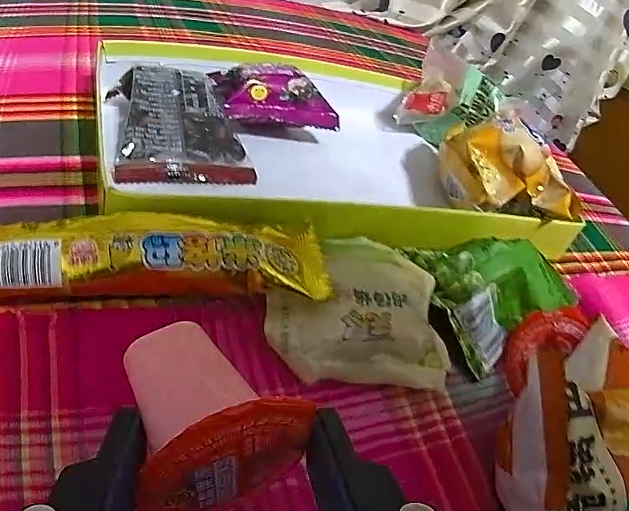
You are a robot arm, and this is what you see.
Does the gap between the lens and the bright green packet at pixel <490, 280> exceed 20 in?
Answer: no
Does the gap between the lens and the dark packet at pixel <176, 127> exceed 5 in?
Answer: yes
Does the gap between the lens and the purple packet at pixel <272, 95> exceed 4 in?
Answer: yes
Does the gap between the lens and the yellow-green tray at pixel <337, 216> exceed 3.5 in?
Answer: yes
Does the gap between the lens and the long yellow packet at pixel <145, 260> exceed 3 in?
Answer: yes
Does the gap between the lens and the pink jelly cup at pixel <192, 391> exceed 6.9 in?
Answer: no
